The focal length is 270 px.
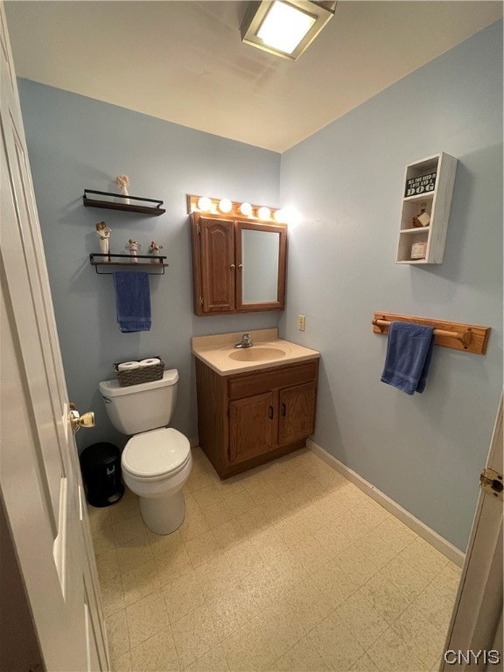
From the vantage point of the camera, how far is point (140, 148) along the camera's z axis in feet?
5.53

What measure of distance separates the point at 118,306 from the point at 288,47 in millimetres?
1542

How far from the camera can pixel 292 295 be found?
7.29 feet

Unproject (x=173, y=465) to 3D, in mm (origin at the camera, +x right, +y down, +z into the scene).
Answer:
(-413, 680, 1396)

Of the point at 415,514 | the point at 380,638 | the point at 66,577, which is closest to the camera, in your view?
the point at 66,577

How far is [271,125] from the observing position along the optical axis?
1760 mm

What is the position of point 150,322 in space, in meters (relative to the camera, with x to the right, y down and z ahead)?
(-0.68, -0.09, 1.79)

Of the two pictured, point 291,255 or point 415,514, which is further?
point 291,255

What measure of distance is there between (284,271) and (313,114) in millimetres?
1027

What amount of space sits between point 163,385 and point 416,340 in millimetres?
1515

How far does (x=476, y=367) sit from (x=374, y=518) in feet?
3.53

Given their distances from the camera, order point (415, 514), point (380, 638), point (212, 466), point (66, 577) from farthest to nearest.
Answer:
point (212, 466) → point (415, 514) → point (380, 638) → point (66, 577)

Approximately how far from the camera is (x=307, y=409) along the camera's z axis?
2.06 meters

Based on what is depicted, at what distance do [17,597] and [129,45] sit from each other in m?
1.83

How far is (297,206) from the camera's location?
207 centimetres

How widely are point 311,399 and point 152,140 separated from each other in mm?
2105

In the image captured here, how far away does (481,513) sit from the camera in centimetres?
68

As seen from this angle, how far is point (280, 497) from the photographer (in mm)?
1754

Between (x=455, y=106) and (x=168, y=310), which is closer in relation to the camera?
(x=455, y=106)

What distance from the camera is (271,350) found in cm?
216

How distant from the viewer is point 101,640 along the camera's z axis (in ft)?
2.67

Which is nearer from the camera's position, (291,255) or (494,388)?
(494,388)

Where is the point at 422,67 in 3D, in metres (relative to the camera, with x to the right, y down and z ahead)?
(0.81, -1.27, 1.26)
